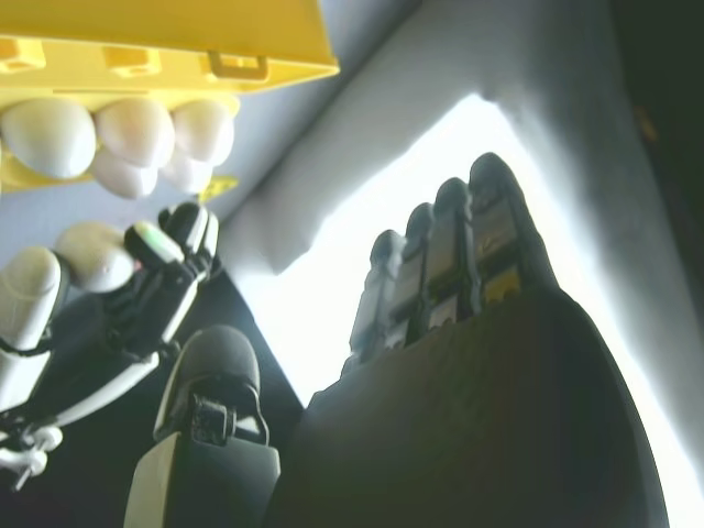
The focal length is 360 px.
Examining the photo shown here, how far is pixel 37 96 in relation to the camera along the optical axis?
15.7cm

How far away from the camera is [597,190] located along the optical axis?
0.260 metres

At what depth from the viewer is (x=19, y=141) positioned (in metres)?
0.159

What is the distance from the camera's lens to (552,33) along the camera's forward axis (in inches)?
9.95

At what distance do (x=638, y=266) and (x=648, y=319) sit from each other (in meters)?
0.039

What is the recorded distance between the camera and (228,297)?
22.54 inches

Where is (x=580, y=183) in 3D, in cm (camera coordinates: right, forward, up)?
(14.5, 25.7, 7.0)

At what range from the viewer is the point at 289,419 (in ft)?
1.858

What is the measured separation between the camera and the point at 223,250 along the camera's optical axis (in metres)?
0.548

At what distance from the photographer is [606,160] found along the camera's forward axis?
0.263 metres

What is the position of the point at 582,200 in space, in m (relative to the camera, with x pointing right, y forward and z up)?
(0.147, 0.258, 0.057)

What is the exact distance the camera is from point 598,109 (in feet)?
0.865

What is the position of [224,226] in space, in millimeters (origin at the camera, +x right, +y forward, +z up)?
(-222, 532, 81)
